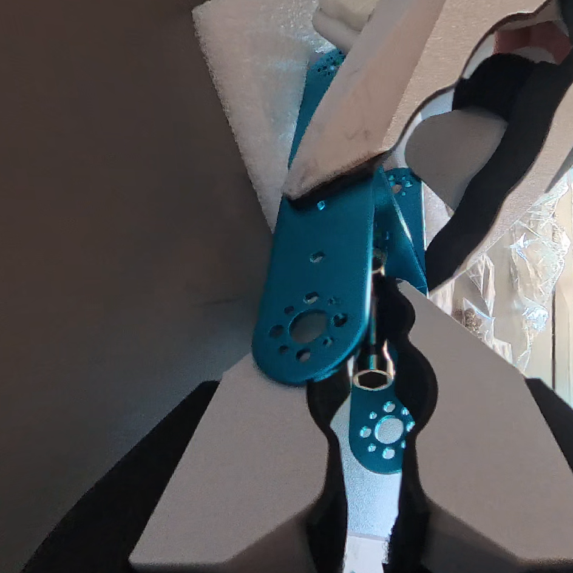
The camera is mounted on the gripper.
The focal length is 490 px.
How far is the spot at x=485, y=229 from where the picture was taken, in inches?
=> 6.2 inches.
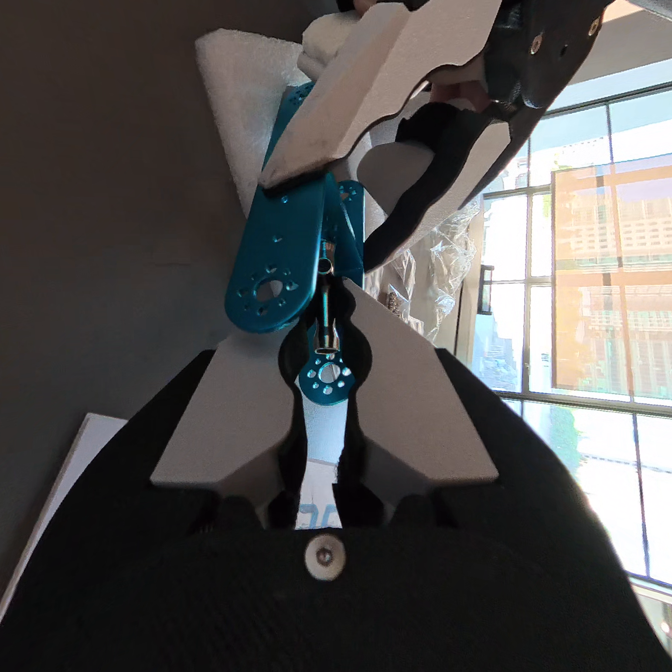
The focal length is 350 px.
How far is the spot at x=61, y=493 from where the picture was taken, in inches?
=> 3.6 inches.
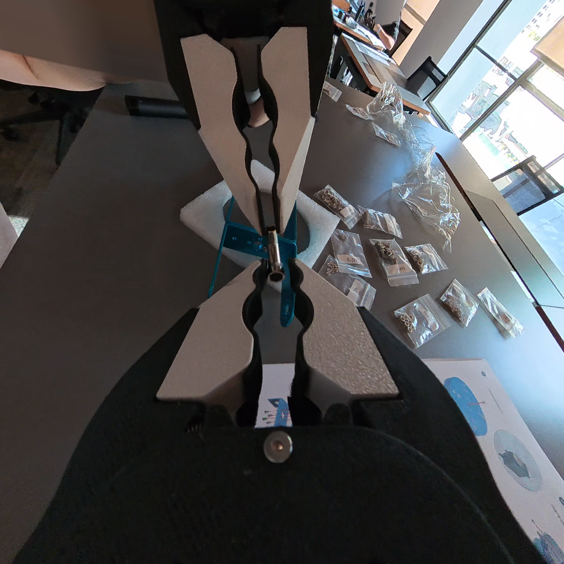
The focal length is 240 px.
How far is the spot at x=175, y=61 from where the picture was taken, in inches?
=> 4.7 inches.
